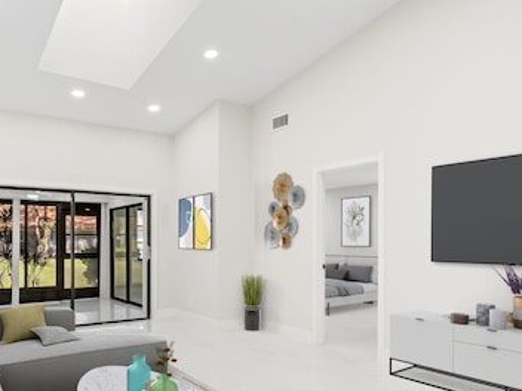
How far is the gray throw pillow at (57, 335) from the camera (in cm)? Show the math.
Edges: (32, 329), (78, 339)
Actual size ≈ 40.7 cm
Apparent size = √((78 − 32)² + (339 − 329)²) = 47 px
Focal length ≈ 410 px
Depth = focal length × actual size ÷ apparent size = 410 × 40.7 ÷ 47 = 355.0 cm
